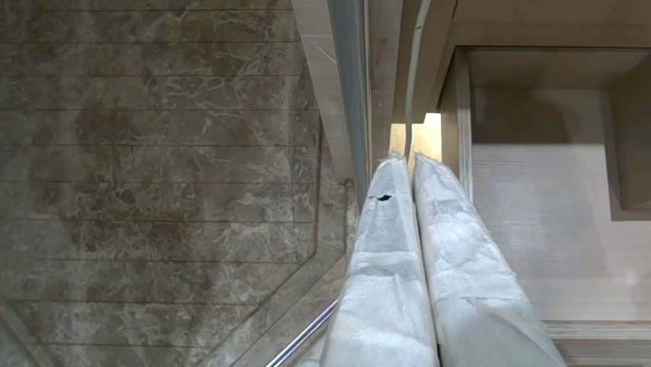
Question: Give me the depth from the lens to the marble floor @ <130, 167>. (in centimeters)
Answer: It's 106.0 centimeters away.

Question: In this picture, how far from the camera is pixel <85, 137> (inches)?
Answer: Approximately 43.0 inches.

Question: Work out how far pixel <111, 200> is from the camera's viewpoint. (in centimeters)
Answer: Close to 104.3 centimeters.

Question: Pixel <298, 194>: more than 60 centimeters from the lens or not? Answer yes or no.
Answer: Yes

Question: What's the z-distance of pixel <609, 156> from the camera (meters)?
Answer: Approximately 0.726 meters.

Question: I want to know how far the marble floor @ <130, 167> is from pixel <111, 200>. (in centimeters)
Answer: ~7.6 centimeters

